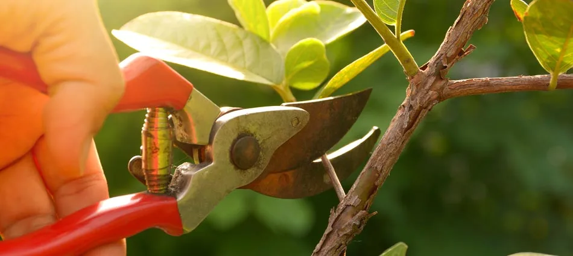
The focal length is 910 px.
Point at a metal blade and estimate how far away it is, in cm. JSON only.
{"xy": [316, 171], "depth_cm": 38.3}
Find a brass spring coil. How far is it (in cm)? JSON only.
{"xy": [157, 150], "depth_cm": 33.6}
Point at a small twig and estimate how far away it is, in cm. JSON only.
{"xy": [333, 177], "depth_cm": 38.0}
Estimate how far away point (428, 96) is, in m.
0.349
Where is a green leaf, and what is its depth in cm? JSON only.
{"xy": [204, 45], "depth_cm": 36.6}
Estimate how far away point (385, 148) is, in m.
0.354
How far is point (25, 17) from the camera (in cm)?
30.0
